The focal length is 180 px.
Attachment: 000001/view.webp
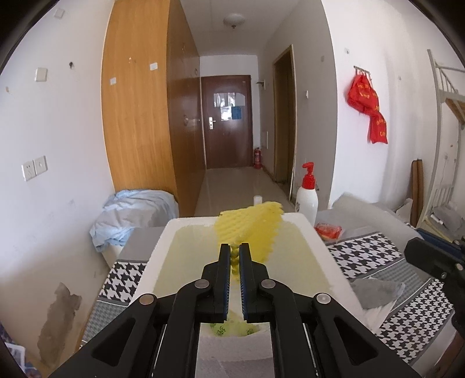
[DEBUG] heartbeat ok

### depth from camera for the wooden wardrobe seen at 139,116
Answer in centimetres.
About 109.0 centimeters

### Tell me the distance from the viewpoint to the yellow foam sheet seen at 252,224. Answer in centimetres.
About 12.6 centimeters

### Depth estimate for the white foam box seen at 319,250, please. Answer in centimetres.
About 16.1 centimeters

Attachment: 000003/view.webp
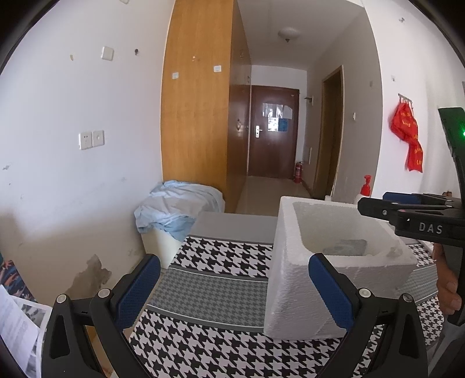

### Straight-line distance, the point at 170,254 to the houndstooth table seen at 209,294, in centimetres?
About 100.4 centimeters

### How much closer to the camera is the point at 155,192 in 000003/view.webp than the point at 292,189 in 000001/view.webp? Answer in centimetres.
87.2 centimeters

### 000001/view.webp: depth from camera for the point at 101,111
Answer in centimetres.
About 101.1 centimeters

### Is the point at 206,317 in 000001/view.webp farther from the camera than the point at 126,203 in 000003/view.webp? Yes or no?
No

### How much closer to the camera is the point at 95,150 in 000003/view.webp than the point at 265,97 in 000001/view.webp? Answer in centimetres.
215.3 centimeters

